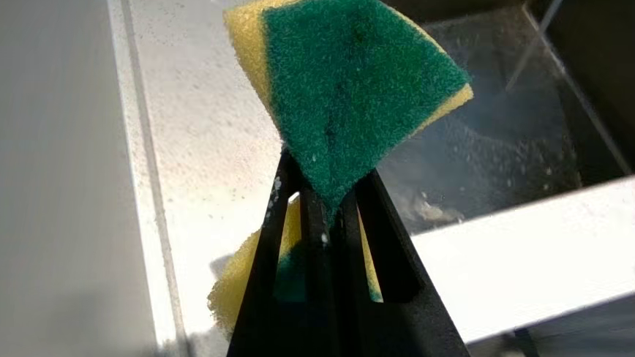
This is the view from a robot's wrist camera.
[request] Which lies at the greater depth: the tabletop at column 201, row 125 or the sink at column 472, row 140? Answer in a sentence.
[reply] It would be the sink.
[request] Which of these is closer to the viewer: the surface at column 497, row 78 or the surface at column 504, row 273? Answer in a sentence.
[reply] The nearer one is the surface at column 504, row 273.
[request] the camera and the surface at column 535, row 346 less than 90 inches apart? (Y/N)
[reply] Y
